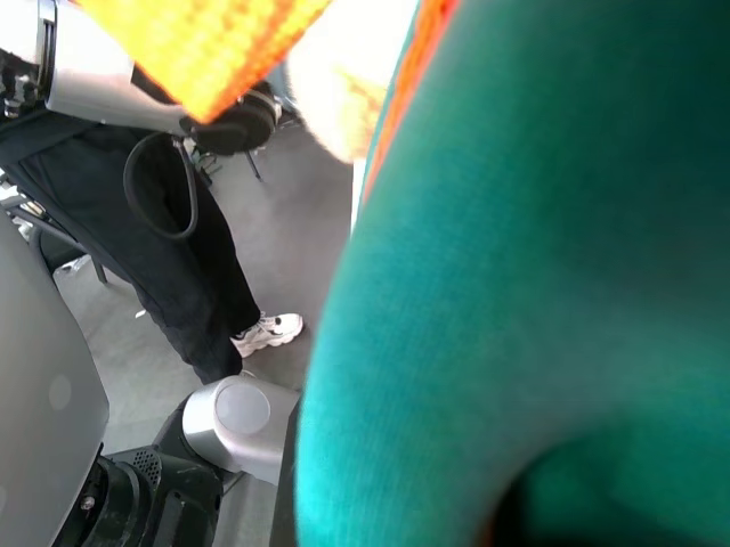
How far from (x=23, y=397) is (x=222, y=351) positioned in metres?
0.910

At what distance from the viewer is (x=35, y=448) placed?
0.197 m

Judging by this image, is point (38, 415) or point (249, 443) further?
point (249, 443)

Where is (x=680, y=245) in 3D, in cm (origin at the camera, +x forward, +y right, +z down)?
(4.8, 3.5, -0.3)

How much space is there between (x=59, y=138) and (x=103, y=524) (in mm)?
671

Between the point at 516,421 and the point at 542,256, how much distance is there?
20 millimetres

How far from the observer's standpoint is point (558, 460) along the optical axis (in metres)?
0.056

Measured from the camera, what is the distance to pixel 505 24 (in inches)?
1.73

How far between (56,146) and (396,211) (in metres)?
0.855

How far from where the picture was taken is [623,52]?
0.042 meters

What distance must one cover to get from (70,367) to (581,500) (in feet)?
0.779

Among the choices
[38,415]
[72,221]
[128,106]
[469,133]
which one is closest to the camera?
[469,133]

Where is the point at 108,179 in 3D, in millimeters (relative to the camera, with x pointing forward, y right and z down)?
(775, -435, -163)

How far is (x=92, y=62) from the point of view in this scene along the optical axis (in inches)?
10.24

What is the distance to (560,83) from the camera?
0.044m

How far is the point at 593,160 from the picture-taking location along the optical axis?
0.045 meters

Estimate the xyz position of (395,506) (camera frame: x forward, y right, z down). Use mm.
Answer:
(50, 4, 26)

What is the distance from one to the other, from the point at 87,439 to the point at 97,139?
0.665 m

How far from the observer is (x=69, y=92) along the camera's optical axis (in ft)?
0.853

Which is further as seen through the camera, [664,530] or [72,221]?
[72,221]

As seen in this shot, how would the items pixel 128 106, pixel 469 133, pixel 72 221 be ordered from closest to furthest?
pixel 469 133, pixel 128 106, pixel 72 221

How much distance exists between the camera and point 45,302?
21.2cm

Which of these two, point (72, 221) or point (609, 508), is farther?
point (72, 221)
